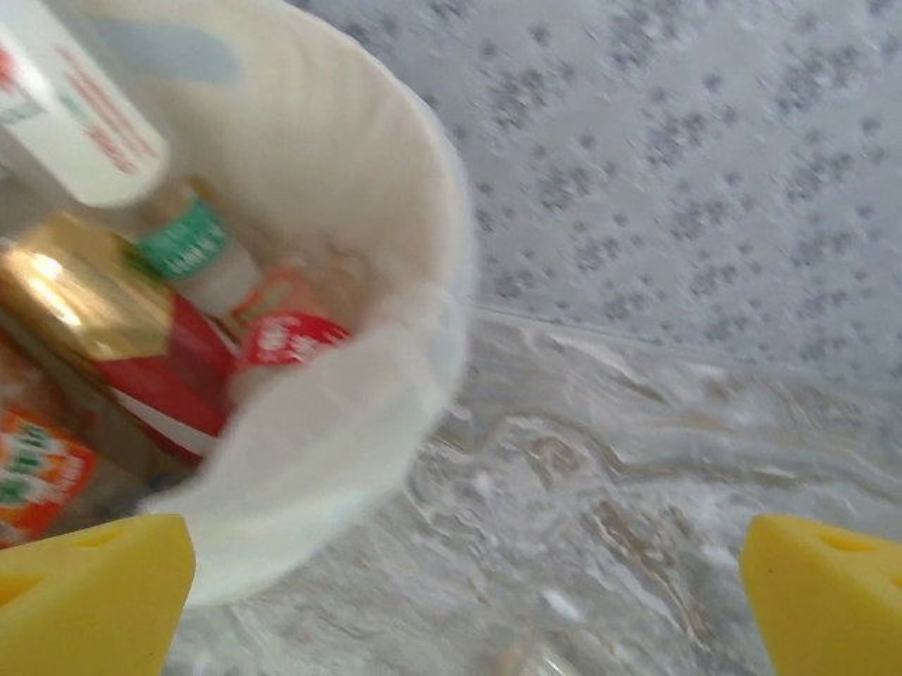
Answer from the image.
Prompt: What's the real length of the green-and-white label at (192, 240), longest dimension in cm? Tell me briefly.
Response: 3.9 centimeters or so.

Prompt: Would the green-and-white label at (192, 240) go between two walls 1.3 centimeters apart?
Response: No.

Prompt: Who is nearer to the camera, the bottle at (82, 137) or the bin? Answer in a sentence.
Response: That's the bottle.

